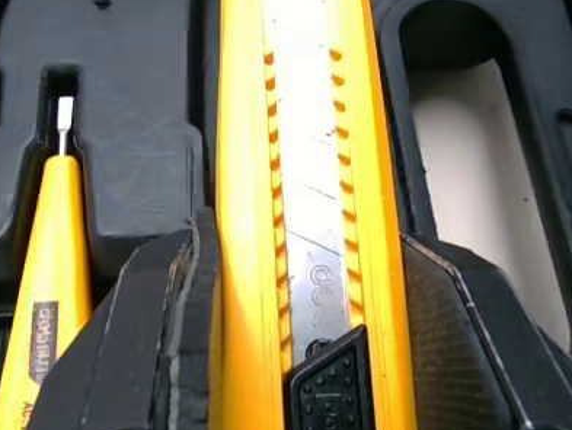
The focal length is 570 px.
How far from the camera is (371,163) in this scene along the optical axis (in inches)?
3.78

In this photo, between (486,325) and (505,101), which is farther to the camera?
(505,101)

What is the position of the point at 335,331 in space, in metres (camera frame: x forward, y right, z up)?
(0.086, 0.007, -0.018)

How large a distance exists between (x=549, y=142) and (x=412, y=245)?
5.6 cm

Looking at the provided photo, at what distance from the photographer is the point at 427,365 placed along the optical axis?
3.04 inches

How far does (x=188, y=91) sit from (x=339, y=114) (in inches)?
1.53

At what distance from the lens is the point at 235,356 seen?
80 millimetres

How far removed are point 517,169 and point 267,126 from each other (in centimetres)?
6.8

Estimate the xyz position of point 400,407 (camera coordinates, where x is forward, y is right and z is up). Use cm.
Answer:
(7.8, 1.6, -2.7)

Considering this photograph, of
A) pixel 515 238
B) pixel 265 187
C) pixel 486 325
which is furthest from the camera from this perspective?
pixel 515 238

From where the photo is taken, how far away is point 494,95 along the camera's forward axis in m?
0.15

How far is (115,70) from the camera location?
125 millimetres

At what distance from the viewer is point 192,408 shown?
0.185 ft

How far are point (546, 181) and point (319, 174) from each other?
0.06 metres

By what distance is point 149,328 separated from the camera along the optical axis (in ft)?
0.21

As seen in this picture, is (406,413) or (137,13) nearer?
(406,413)

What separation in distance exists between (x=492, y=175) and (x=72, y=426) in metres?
0.12

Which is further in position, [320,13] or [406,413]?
[320,13]

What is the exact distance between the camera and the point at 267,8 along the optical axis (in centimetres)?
11.1

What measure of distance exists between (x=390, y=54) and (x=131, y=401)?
0.09 metres

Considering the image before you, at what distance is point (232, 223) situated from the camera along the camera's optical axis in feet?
0.30

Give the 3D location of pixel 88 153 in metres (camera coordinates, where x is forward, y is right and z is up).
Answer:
(0.115, -0.040, 0.012)

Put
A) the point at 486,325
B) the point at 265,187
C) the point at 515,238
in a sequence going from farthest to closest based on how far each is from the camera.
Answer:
the point at 515,238 > the point at 265,187 > the point at 486,325
